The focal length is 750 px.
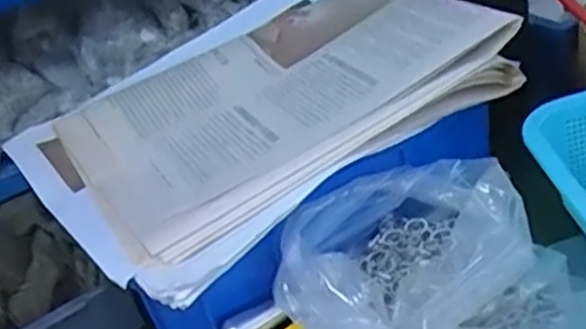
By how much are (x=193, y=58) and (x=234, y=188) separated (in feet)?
0.590

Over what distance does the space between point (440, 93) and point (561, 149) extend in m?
0.097

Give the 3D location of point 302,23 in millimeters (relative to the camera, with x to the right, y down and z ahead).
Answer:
(8, -109, 588)

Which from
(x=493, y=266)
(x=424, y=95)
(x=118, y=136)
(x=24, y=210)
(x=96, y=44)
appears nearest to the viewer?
(x=493, y=266)

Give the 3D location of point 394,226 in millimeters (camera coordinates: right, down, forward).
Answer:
(67, 41, 491)

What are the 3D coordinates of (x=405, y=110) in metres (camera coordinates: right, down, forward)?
(0.070, -0.034, 0.463)

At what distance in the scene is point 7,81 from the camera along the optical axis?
2.378 metres

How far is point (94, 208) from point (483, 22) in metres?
0.280

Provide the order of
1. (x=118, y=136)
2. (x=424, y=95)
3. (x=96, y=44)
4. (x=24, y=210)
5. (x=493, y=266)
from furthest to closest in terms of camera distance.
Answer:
(x=96, y=44) → (x=24, y=210) → (x=118, y=136) → (x=424, y=95) → (x=493, y=266)

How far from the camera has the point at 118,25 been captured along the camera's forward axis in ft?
6.876

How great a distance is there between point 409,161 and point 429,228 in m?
0.046

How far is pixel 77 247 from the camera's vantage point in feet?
1.641

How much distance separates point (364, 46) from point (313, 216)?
0.438ft

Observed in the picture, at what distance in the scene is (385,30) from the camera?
520mm

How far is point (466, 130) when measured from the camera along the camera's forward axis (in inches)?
19.81

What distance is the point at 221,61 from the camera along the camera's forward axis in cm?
56.3

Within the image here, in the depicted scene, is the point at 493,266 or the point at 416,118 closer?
the point at 493,266

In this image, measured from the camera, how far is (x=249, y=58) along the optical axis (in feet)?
1.819

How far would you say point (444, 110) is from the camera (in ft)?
1.571

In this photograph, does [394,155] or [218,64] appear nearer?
[394,155]

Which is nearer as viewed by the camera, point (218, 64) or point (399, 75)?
point (399, 75)

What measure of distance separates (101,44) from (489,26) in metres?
1.775

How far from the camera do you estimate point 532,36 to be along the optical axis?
0.595 m
